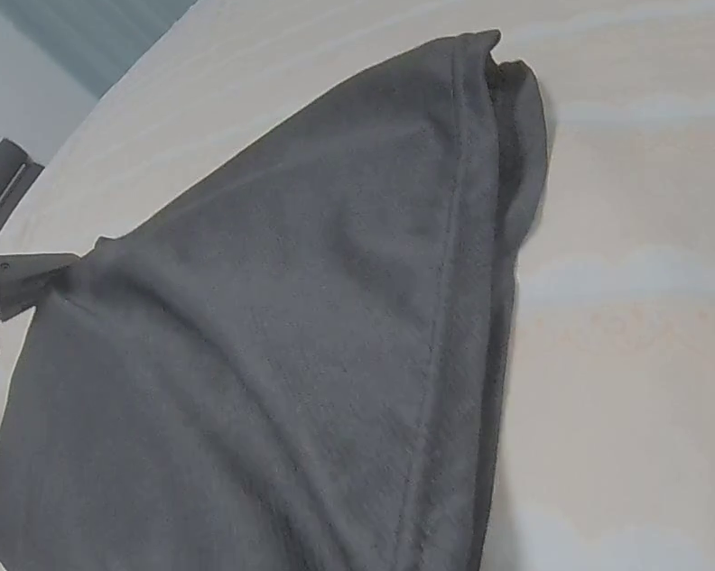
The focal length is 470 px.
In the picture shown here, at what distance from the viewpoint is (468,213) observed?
6.75 inches

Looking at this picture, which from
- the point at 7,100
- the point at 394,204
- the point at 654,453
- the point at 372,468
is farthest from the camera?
the point at 7,100

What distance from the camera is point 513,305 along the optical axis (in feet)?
0.463

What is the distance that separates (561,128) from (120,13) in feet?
7.347

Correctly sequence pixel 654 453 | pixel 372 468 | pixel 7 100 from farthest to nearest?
pixel 7 100
pixel 372 468
pixel 654 453

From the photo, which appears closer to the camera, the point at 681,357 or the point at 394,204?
the point at 681,357

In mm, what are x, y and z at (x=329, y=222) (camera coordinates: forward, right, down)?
(211, -13, -28)

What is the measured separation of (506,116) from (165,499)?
22.0 centimetres

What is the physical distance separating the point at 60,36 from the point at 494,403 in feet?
8.565

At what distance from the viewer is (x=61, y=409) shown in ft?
0.881

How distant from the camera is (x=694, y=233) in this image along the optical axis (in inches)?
4.58

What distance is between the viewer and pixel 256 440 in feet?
0.556

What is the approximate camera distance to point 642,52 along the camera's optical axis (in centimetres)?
17.1

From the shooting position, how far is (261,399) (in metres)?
0.177

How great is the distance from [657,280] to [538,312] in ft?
0.116

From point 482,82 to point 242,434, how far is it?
7.01 inches

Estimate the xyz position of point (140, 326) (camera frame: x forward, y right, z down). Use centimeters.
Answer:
(26.0, -12.6, 2.1)

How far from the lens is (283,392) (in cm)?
17.3

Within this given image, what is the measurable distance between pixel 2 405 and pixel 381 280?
352mm

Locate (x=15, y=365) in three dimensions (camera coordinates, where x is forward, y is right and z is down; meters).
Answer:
(0.338, -0.284, 0.055)

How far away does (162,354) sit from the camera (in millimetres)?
234

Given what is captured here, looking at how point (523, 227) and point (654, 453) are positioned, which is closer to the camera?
point (654, 453)

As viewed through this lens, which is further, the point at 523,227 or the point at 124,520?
the point at 124,520
